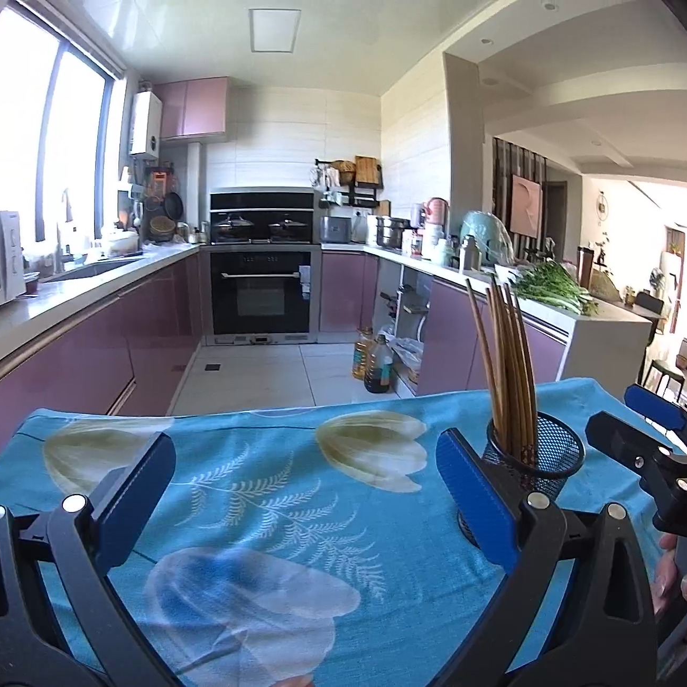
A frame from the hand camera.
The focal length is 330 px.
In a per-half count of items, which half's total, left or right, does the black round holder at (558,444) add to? right
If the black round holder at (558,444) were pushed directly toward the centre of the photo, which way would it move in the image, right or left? left
